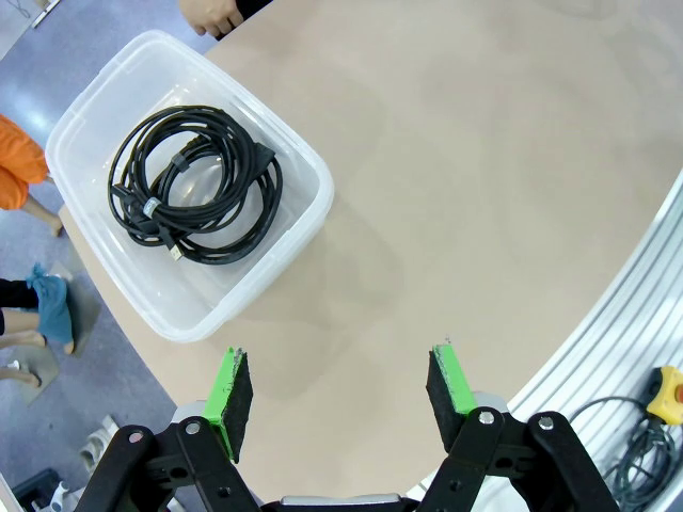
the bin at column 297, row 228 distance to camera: 31.2 cm
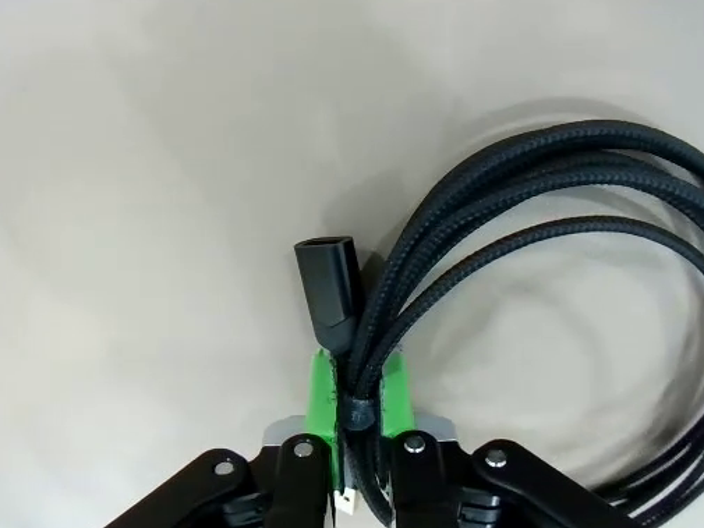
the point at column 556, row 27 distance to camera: 11.8 cm
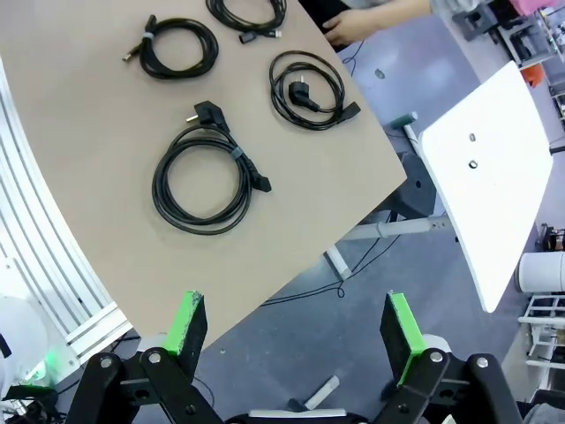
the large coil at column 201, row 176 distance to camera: 46.7 cm
